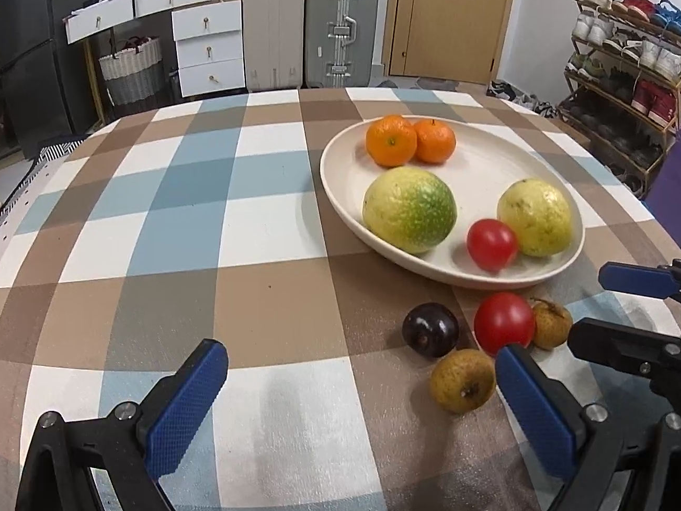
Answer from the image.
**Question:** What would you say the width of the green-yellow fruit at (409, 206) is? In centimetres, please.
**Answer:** 6.0 centimetres

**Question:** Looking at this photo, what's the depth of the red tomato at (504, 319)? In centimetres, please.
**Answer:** 16.5 centimetres

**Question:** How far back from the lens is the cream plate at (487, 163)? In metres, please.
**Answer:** 0.334 metres

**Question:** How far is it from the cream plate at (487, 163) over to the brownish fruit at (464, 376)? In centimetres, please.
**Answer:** 26.7 centimetres

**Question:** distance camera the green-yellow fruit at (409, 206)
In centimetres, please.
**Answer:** 19.3 centimetres

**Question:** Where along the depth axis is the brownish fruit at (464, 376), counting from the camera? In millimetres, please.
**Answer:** 141 millimetres

